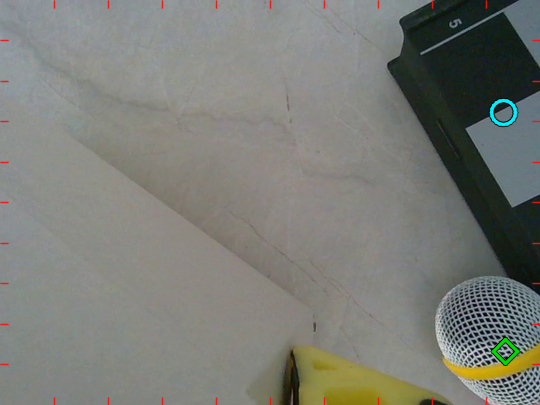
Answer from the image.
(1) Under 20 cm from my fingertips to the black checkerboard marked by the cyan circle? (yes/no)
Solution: Yes.
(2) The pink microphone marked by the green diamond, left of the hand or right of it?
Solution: Right.
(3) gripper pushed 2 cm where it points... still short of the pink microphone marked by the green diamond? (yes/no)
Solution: Yes.
